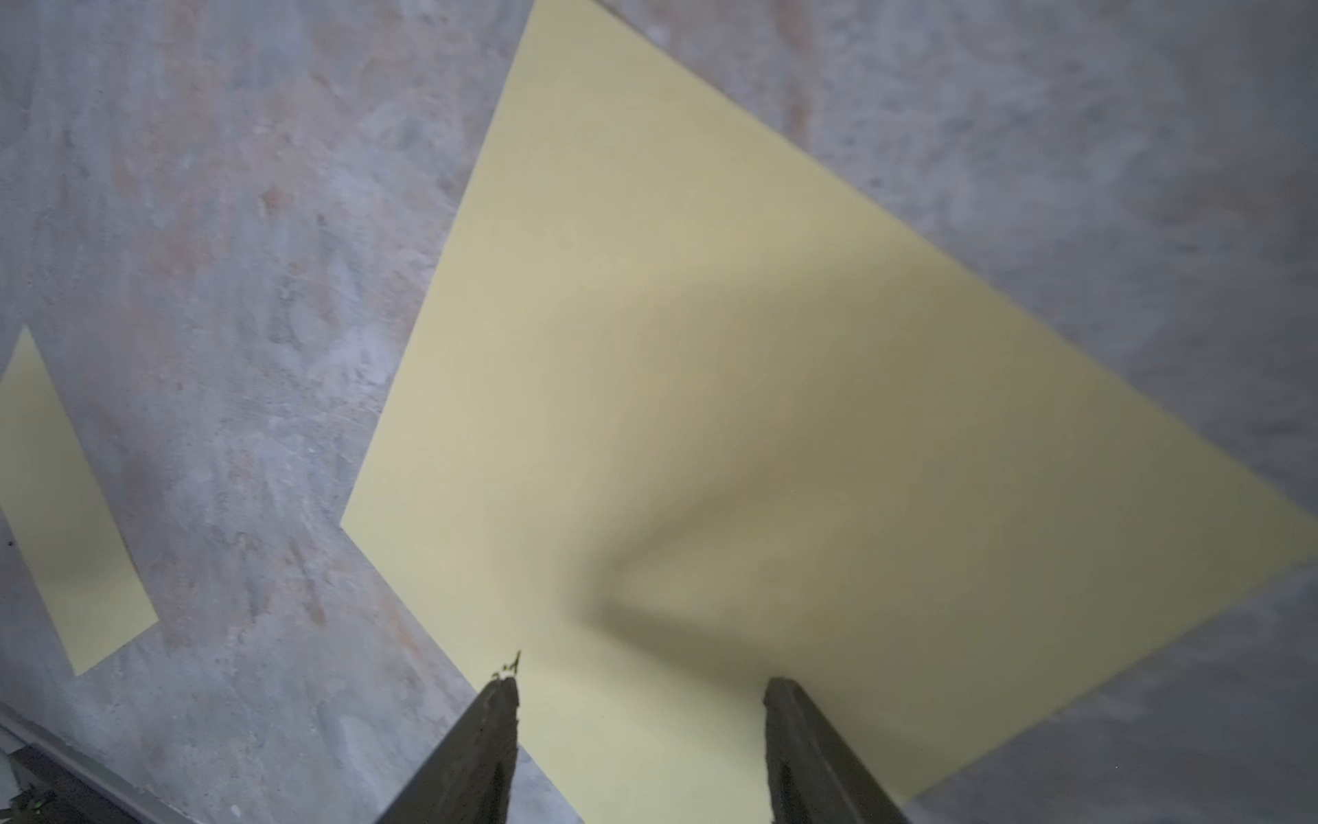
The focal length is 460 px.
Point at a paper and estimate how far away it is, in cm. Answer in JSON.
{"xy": [738, 453], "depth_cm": 8.9}
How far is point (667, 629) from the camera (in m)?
0.10
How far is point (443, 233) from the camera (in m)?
0.11
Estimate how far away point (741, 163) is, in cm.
8.1
